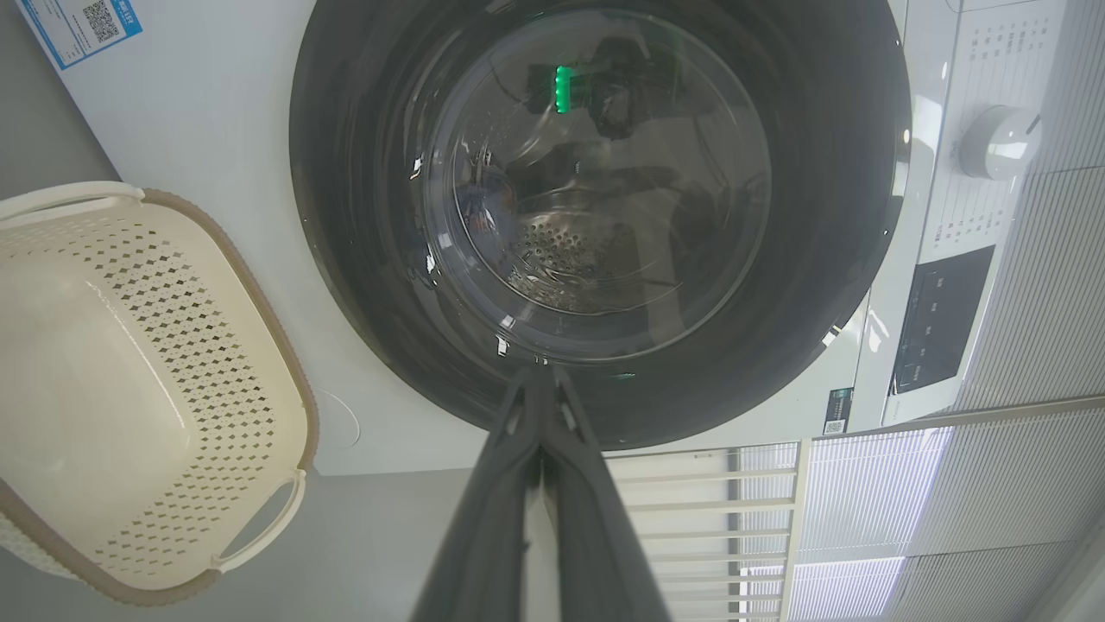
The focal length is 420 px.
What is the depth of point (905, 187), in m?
0.303
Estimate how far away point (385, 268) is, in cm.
36.9
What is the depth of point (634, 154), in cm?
36.3
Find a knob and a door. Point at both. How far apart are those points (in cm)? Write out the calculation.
Knob: pixel (1002, 143), depth: about 29.4 cm
Door: pixel (821, 215), depth: about 31.4 cm
Gap across the image: about 14.4 cm
Depth gap = 31.4 - 29.4 = 2.0 cm
Distance = sqrt(gap across the image^2 + depth gap^2) = sqrt(14.4^2 + 2.0^2) = 14.5 cm
